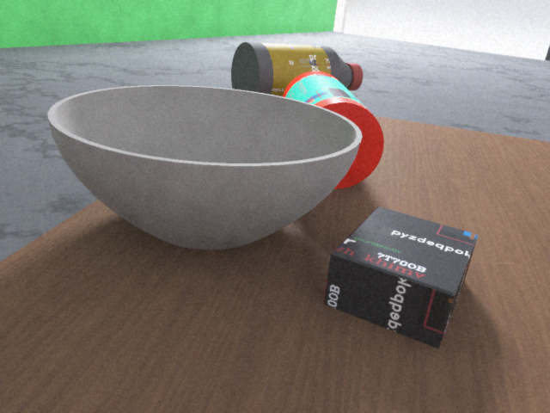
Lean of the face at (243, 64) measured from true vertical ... 0 degrees
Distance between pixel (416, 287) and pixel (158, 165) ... 9.9 centimeters
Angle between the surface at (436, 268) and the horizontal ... 0 degrees
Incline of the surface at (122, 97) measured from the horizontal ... 82 degrees
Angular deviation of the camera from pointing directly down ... 66 degrees
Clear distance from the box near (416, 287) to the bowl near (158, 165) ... 1.9 centimeters
